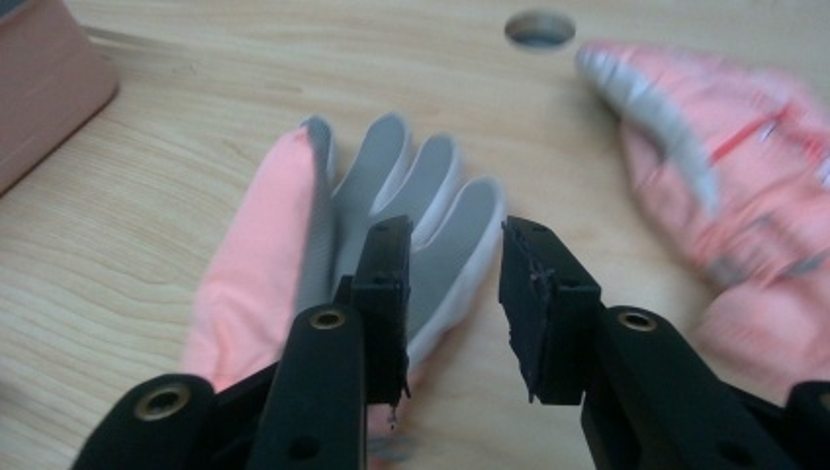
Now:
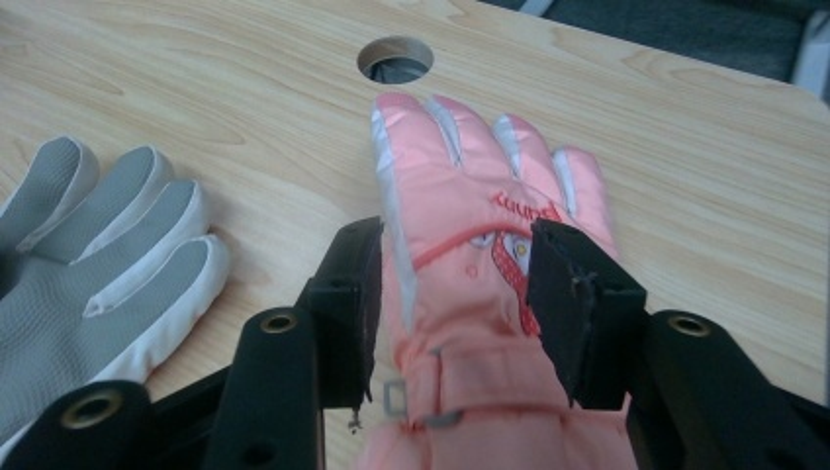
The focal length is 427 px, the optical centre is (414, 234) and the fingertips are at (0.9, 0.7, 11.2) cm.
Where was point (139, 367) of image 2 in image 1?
[473, 292]
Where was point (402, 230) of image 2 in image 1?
[694, 129]
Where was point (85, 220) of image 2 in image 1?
[365, 179]
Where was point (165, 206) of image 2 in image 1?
[432, 158]
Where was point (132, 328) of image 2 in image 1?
[456, 256]
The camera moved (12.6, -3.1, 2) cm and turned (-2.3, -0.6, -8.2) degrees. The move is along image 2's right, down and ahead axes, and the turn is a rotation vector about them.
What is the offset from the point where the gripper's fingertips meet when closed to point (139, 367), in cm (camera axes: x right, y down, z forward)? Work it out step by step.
In image 1: (473, 292)
Lens distortion: small
With the camera's turn undone = (473, 292) rotated by (2.3, 0.6, 8.2) degrees = (470, 283)
Shift in x = 470 − 139 = 331 px
Pixels from centre = 470 − 414 = 56 px
Depth = (focal length × move right − pixels from centre × move ahead) ÷ shift = (427 × 12.6 − 56 × 2) ÷ 331 = (5380.2 − 112) ÷ 331 = 5268.2 ÷ 331 = 15.9 cm
Right of the camera = (x − centre x) × depth ÷ focal length = (139 − 414) × 15.9 ÷ 427 = -10.2 cm
Down from the camera = (y − centre y) × depth ÷ focal length = (367 − 234) × 15.9 ÷ 427 = 5.0 cm
Offset = (right, down, depth) − fingertips = (-10.2, 5.0, 15.9) − (0.9, 0.7, 11.2) = (-11.1, 4.3, 4.7) cm
Would closing now pinch that exact spot? no
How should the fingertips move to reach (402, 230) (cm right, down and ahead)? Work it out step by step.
In image 1: (694, 129)
Lens distortion: small
With the camera's turn undone = (694, 129) rotated by (2.3, 0.6, 8.2) degrees = (717, 152)
Shift in x = 717 − 402 = 315 px
Pixels from centre = 717 − 414 = 303 px
Depth = (focal length × move right − pixels from centre × move ahead) ÷ shift = (427 × 12.6 − 303 × 2) ÷ 315 = (5380.2 − 606) ÷ 315 = 4774.2 ÷ 315 = 15.2 cm
Right of the camera = (x − centre x) × depth ÷ focal length = (402 − 414) × 15.2 ÷ 427 = -0.4 cm
Down from the camera = (y − centre y) × depth ÷ focal length = (230 − 234) × 15.2 ÷ 427 = -0.1 cm
Offset = (right, down, depth) − fingertips = (-0.4, -0.1, 15.2) − (0.9, 0.7, 11.2) = (-1.3, -0.8, 4.0) cm
Would closing now pinch that exact spot? no
